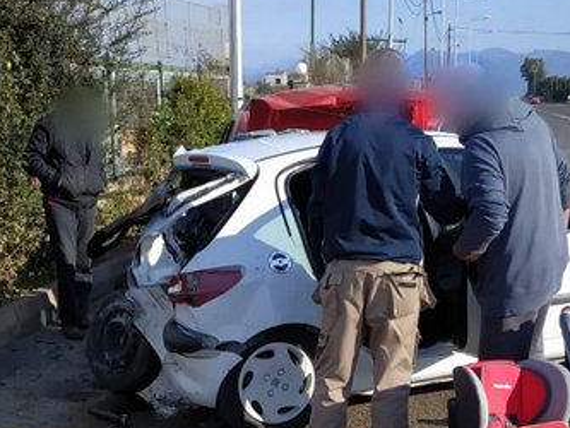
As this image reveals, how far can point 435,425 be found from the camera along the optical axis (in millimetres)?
4802

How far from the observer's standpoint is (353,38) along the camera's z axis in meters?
43.8

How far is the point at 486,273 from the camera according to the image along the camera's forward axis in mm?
4127

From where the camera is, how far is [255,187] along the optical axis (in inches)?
186

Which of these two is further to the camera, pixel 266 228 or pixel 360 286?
pixel 266 228

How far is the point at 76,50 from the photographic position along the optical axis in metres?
8.92

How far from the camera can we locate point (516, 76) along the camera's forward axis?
14.0ft

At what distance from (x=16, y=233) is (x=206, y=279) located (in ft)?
10.8

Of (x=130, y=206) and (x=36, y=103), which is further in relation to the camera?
(x=130, y=206)

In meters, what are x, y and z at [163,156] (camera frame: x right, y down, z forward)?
(-1.61, -0.76, 11.70)

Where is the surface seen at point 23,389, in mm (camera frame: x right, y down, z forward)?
(-1695, 1134, 5585)

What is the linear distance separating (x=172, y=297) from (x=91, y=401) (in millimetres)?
1283

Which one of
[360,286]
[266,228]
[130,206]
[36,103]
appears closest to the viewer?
[360,286]

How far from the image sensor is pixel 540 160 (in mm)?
4089

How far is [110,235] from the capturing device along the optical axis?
18.7 feet

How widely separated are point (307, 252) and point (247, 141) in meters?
1.12

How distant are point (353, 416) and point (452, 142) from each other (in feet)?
5.50

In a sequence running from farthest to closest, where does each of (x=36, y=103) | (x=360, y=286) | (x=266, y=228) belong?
(x=36, y=103) → (x=266, y=228) → (x=360, y=286)

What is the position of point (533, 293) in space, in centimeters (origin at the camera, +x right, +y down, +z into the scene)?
(115, 37, 411)

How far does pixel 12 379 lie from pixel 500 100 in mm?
3654

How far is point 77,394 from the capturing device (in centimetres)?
549

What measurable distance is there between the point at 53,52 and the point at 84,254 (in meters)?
2.77
